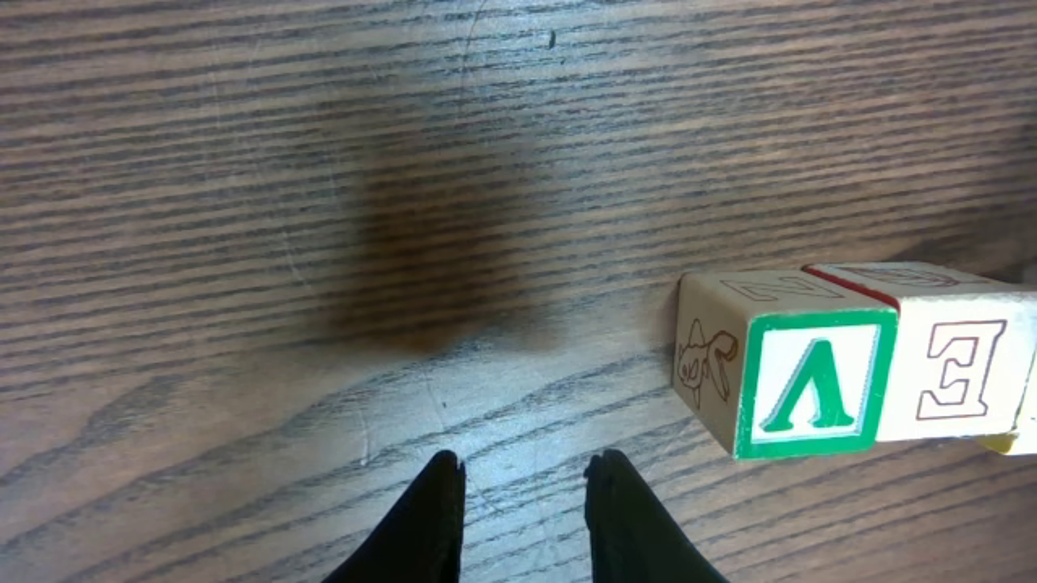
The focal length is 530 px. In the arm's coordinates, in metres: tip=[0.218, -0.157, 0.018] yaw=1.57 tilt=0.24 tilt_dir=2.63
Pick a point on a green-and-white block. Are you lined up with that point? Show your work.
Green-and-white block: at (786, 339)
Where the gripper would land: (501, 403)
Error right in the picture ≈ 0.049 m
Error up in the picture ≈ 0.026 m
Picture right, in the arm's axes = (cos(yaw), sin(yaw)) = (cos(1.57), sin(1.57)) = (0.001, 1.000)
Picture up, in the arm's axes = (-sin(yaw), cos(yaw)) = (-1.000, 0.001)
Move = error right · picture right + error up · picture up = 0.049 · (0.001, 1.000) + 0.026 · (-1.000, 0.001) = (-0.026, 0.049) m
New position = tip + move = (0.218, -0.157) + (-0.026, 0.049) = (0.192, -0.108) m
Distance to move = √((-0.026)² + 0.049²) = 0.055 m
Lined up (within 0.02 m)? 0.055 ≥ 0.02, so no
